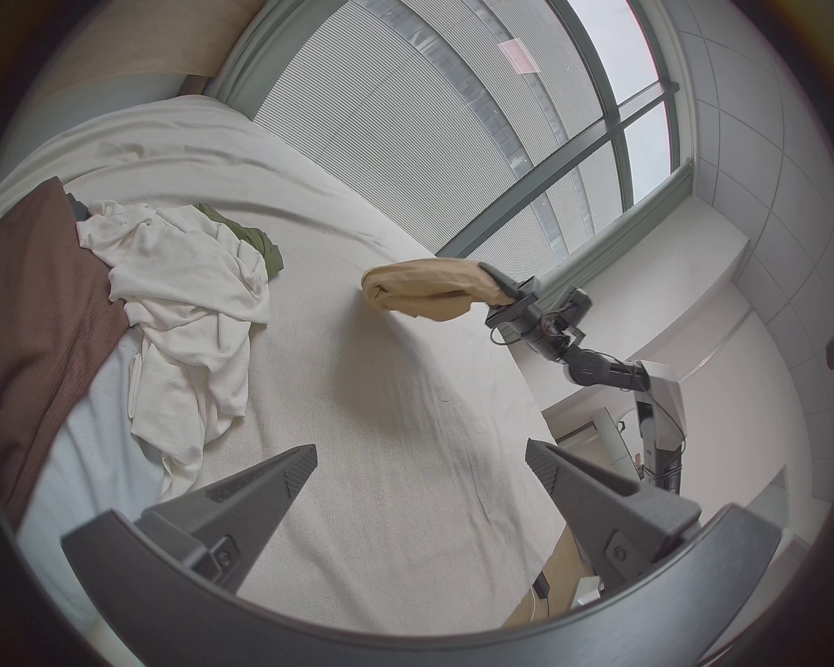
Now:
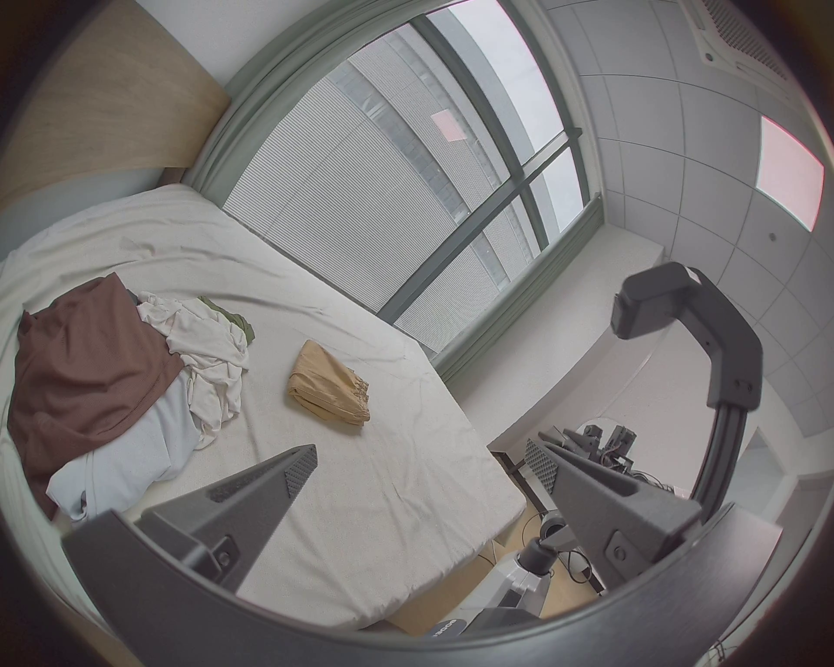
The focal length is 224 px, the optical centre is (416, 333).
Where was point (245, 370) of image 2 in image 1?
[260, 326]
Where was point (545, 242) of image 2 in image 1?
[629, 200]
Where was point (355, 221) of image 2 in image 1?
[420, 139]
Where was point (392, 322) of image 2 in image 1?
hidden
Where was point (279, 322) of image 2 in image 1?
[323, 248]
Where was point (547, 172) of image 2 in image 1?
[641, 121]
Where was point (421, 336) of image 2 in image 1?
hidden
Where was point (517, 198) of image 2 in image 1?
[610, 143]
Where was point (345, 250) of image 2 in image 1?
[405, 173]
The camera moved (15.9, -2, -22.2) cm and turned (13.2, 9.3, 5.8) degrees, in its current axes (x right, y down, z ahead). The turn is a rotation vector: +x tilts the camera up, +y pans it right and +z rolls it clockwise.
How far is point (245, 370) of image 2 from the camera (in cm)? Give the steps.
Same point in image 1: (260, 326)
Lens distortion: too large to triangulate
Depth ≈ 42.8 cm
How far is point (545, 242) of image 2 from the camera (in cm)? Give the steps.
Same point in image 1: (629, 200)
Lens distortion: too large to triangulate
Depth ≈ 205.7 cm
